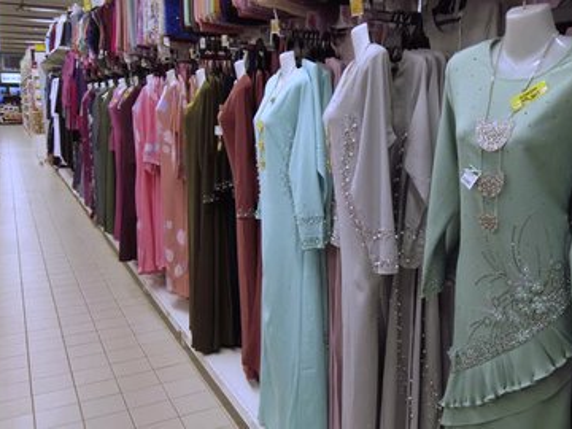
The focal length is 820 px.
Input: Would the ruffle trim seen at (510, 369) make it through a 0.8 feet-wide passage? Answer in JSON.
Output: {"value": true}
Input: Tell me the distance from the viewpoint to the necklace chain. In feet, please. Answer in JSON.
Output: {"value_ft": 7.0}
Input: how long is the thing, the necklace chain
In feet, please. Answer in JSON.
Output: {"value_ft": 1.8}
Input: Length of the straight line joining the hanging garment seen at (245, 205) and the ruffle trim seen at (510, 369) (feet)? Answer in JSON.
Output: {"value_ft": 5.3}
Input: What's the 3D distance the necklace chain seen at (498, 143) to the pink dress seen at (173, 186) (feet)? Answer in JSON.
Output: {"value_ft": 9.8}
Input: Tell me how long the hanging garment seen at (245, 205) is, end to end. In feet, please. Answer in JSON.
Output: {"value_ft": 4.1}
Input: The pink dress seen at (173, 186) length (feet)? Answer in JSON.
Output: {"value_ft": 4.0}
